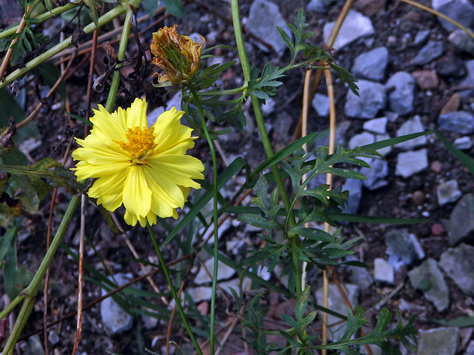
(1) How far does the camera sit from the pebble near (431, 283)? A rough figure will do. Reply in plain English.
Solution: Estimated at 307mm.
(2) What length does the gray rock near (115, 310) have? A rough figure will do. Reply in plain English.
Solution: Around 34mm long.
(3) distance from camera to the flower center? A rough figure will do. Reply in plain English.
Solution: 200mm or so.
